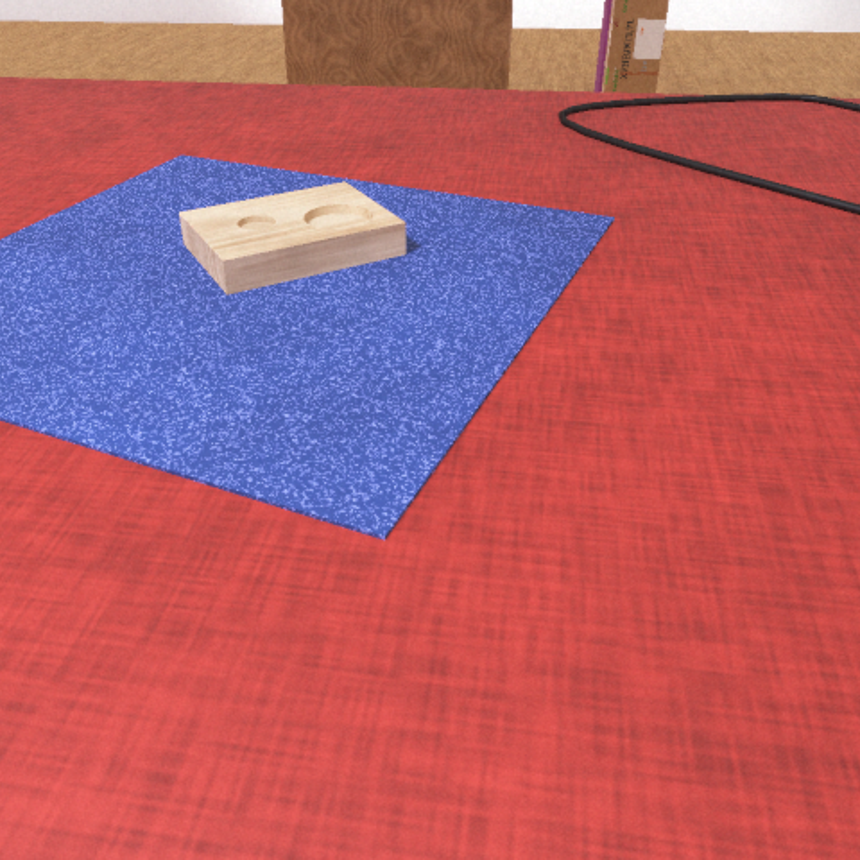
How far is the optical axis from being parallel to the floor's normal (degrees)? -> 56
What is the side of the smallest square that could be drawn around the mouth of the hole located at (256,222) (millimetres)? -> 18
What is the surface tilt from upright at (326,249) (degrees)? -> 0
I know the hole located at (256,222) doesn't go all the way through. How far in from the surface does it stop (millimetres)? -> 3
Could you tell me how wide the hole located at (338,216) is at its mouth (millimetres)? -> 33
